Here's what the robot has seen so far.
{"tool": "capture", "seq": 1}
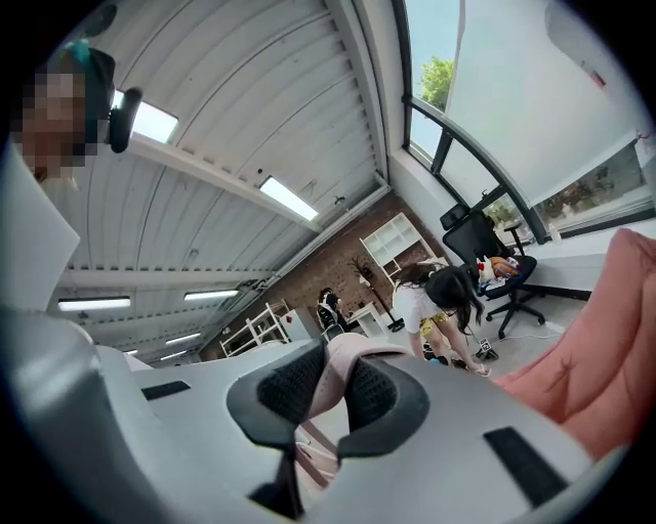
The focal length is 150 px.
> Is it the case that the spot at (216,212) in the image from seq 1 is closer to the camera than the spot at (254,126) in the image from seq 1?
No.
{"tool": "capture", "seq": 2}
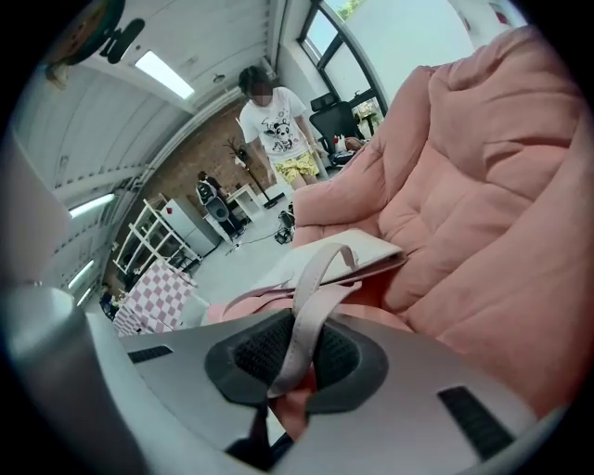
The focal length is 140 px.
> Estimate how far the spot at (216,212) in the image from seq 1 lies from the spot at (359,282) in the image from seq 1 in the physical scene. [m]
Approximately 3.32 m.
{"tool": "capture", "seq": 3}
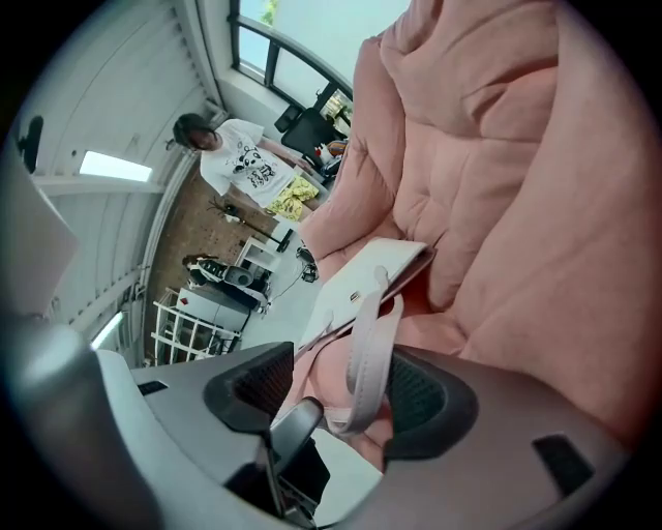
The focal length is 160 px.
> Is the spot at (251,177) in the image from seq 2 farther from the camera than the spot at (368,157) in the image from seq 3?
Yes.
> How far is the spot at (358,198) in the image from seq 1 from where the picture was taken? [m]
Approximately 3.96 m.
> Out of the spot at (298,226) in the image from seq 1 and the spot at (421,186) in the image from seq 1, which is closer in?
The spot at (421,186) in the image from seq 1.
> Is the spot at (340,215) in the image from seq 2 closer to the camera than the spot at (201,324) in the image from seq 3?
Yes.
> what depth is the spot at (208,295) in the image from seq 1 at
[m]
Approximately 2.90 m.
